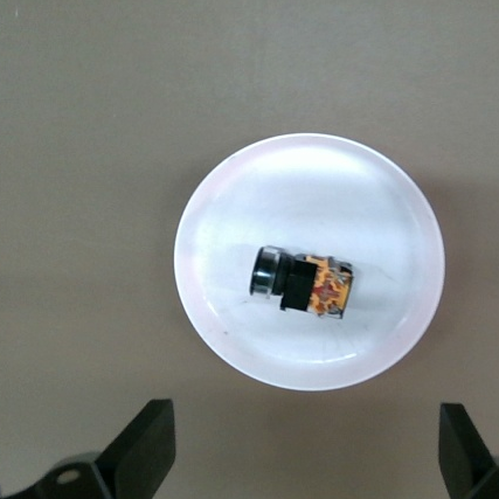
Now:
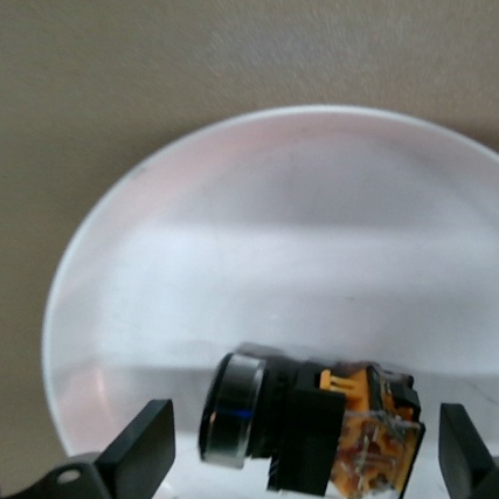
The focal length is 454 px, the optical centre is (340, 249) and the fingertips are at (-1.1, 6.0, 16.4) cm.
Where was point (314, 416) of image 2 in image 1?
[302, 270]
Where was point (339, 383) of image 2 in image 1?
[315, 260]
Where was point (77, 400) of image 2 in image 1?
[184, 271]
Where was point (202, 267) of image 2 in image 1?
[250, 206]
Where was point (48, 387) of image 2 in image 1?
[174, 261]
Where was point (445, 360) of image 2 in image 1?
[367, 258]
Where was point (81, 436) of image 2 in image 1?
[185, 290]
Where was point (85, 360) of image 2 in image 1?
[189, 252]
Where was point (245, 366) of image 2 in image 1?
[271, 252]
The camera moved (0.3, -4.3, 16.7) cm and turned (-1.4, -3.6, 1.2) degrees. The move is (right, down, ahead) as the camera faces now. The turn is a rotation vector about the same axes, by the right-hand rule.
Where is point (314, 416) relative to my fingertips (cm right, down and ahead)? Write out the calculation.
In image 1: (302, 270)
Lens distortion: small
With the camera's turn undone = (302, 270) rotated by (1.4, 3.6, -1.2) degrees = (331, 259)
Disparity in y = 259 - 416 = -157 px
Pixels from centre = 259 - 249 = 10 px
Depth = (focal length * move down - pixels from centre * move ahead) / disparity = (454 * (-4.3) - 10 * 16.7) / (-157) = (-1952.2 - 167) / (-157) = -2119.2 / (-157) = 13.5 cm
Right of the camera = (x - centre x) * depth / focal length = (314 - 340) * 13.5 / 454 = -0.8 cm
Down from the camera = (y - centre y) * depth / focal length = (416 - 249) * 13.5 / 454 = 5.0 cm
Offset = (right, down, depth) - fingertips = (-0.8, 5.0, 13.5) - (-1.1, 6.0, 16.4) = (0.3, -1.0, -2.9) cm
Would closing now pinch that exact spot? maybe
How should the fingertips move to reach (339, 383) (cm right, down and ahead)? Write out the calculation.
In image 1: (315, 260)
Lens distortion: small
With the camera's turn undone = (315, 260) rotated by (1.4, 3.6, -1.2) degrees = (344, 249)
Disparity in y = 249 - 383 = -134 px
Pixels from centre = 249 - 249 = 0 px
Depth = (focal length * move down - pixels from centre * move ahead) / disparity = (454 * (-4.3) - 0 * 16.7) / (-134) = (-1952.2 - 0) / (-134) = -1952.2 / (-134) = 14.6 cm
Right of the camera = (x - centre x) * depth / focal length = (339 - 340) * 14.6 / 454 = 0.0 cm
Down from the camera = (y - centre y) * depth / focal length = (383 - 249) * 14.6 / 454 = 4.3 cm
Offset = (right, down, depth) - fingertips = (0.0, 4.3, 14.6) - (-1.1, 6.0, 16.4) = (1.1, -1.7, -1.8) cm
Would closing now pinch that exact spot? no
